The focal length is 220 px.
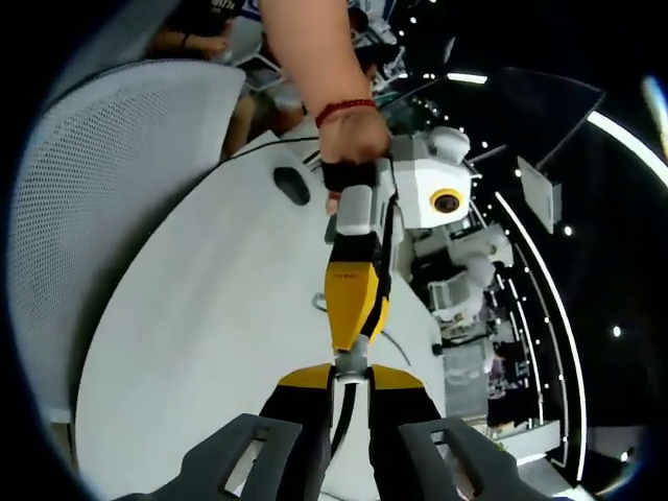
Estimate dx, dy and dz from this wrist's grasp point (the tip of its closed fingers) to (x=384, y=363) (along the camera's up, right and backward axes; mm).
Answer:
(-197, 96, -379)

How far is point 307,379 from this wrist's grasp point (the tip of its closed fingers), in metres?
0.043

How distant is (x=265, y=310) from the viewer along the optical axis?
0.966 feet

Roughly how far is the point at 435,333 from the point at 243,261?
1.007 m

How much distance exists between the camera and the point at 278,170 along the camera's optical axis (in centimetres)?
40.9

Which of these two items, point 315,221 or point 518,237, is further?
point 518,237

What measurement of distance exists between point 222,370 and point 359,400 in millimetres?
285

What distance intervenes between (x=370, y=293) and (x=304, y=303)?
266 mm

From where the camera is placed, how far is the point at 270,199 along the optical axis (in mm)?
385

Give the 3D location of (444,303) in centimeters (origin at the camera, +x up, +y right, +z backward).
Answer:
(-56.5, 130.6, -266.5)

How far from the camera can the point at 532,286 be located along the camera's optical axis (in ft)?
12.215

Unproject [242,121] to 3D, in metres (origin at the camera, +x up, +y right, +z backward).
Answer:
(0.655, -0.481, -0.815)

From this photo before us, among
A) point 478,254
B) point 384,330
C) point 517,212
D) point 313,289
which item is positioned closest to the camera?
point 313,289

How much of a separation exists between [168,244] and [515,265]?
5748mm

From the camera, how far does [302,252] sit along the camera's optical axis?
0.408m

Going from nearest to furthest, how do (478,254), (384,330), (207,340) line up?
(207,340), (384,330), (478,254)

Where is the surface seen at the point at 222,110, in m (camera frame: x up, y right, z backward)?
(0.208, -0.169, -0.220)

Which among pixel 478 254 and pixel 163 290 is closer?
pixel 163 290

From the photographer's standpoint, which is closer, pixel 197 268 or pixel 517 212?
pixel 197 268

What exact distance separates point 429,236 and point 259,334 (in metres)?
4.458

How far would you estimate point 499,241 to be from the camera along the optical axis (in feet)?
12.388

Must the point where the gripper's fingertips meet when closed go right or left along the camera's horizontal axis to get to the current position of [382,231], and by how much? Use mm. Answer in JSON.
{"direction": "right", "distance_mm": 20}

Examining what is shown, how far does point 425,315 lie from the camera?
936 millimetres

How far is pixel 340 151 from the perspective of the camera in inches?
7.24

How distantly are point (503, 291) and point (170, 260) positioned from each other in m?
5.648

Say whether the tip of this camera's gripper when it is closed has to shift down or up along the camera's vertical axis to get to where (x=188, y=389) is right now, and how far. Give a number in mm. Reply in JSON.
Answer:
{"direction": "down", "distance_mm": 76}

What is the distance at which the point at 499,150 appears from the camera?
0.506 meters
